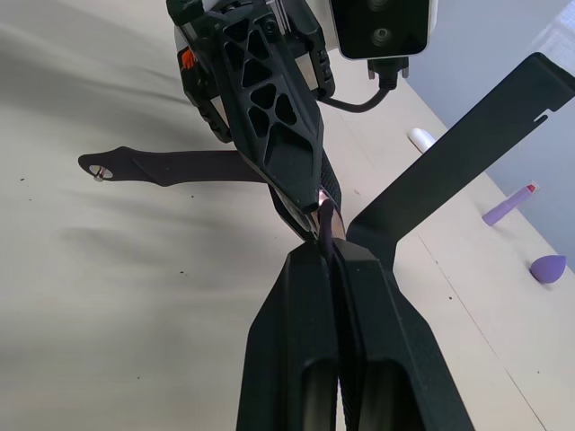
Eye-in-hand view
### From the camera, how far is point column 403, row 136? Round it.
About 22 inches.

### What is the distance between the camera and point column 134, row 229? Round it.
About 7 inches.

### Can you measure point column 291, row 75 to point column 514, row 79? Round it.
About 6 inches.

